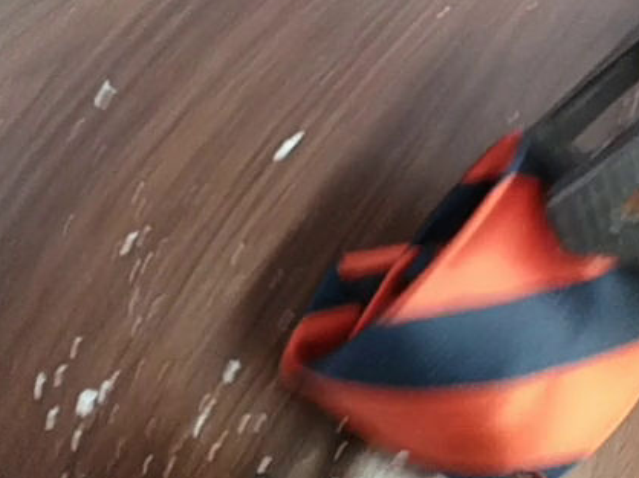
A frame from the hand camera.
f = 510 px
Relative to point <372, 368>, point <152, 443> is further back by 3.3 cm.
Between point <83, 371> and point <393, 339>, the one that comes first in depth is point <393, 339>.
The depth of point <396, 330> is 9.7 cm.
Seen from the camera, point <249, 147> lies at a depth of 16.9 cm.
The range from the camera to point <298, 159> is 17.1 cm.
